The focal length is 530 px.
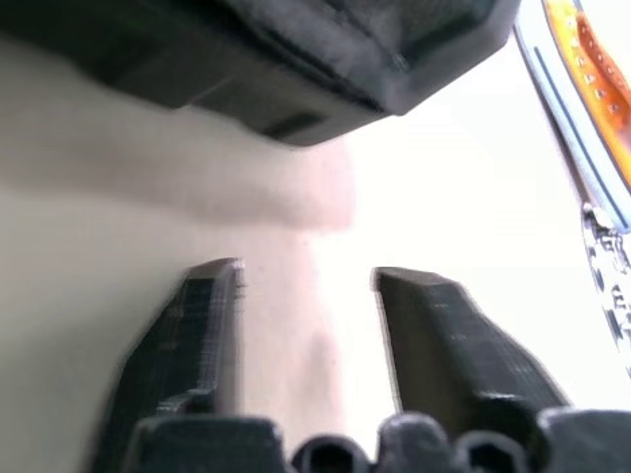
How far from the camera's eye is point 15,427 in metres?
0.073

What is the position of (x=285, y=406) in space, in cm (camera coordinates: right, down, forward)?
(-0.7, 3.7, 11.5)

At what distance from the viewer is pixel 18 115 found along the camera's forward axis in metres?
0.086

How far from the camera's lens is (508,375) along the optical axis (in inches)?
2.78

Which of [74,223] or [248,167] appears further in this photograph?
[248,167]

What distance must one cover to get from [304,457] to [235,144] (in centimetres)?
8.1

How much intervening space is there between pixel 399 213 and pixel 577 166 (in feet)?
1.050

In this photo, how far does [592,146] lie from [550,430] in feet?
1.362

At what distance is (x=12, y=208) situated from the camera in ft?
0.269

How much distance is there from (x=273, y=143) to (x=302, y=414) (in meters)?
0.067

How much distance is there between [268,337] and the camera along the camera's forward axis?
11.8 cm

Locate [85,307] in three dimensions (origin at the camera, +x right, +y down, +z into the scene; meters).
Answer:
(-0.038, 0.012, 0.085)

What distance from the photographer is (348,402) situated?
13.0 cm

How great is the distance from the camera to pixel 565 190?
41.5 centimetres

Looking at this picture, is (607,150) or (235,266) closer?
(235,266)

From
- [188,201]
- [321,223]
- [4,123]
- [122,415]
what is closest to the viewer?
[122,415]

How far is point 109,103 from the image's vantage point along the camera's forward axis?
99mm

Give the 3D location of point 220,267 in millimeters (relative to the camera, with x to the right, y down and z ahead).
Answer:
(-18, 6, 98)

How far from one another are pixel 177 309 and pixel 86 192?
0.092 feet

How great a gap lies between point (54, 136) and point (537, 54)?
0.430 meters

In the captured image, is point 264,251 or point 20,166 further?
point 264,251

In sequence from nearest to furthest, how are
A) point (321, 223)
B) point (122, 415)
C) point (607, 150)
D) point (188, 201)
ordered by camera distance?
point (122, 415) < point (188, 201) < point (321, 223) < point (607, 150)

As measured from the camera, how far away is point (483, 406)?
0.222 ft
